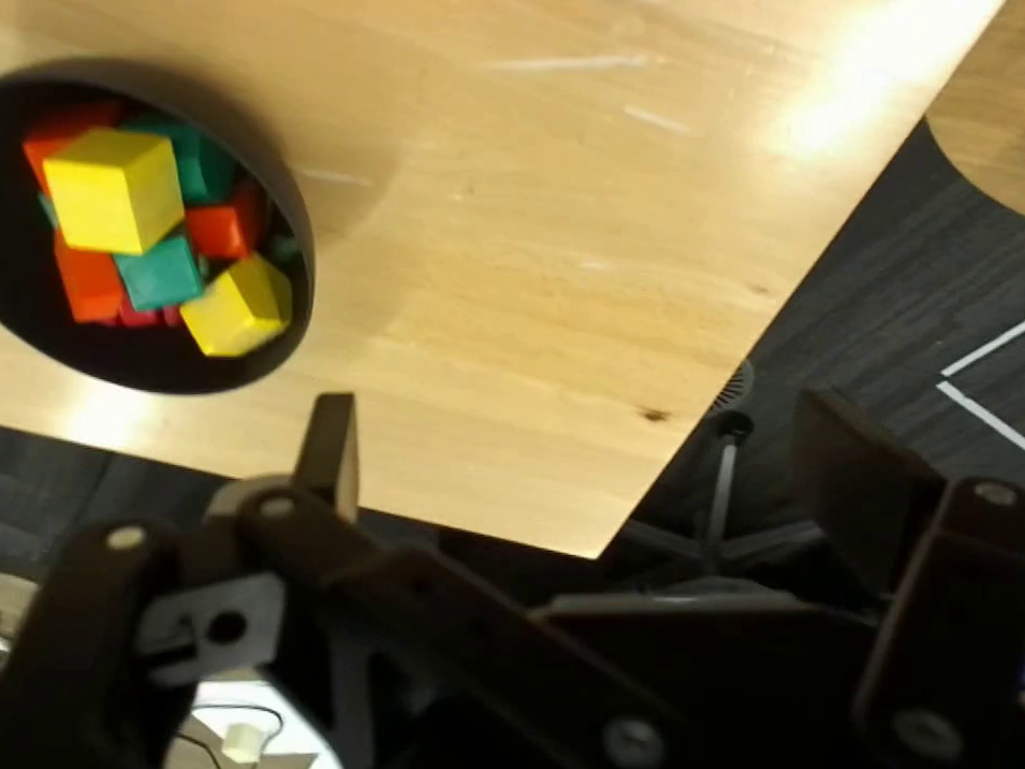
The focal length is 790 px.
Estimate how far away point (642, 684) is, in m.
0.07
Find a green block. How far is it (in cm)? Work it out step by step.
Position in the image: (161, 277)
Opposite edges: (125, 287), (197, 260)
Span in pixels = sqrt((197 - 125)**2 + (287 - 260)**2) = 77 px
Actual span ~ 3.4 cm
Depth = focal length * actual span / span in pixels = 790 * 3.4 / 77 = 34.9 cm
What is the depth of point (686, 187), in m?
0.36
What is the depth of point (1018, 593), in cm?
8.8
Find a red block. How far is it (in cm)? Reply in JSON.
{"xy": [70, 119], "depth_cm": 33.6}
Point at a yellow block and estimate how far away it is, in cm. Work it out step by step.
Position in the image: (113, 173)
Opposite edges: (103, 129), (124, 252)
Span in pixels = sqrt((124 - 103)**2 + (252 - 129)**2) = 125 px
Actual span ~ 5.1 cm
Depth = focal length * actual span / span in pixels = 790 * 5.1 / 125 = 32.2 cm
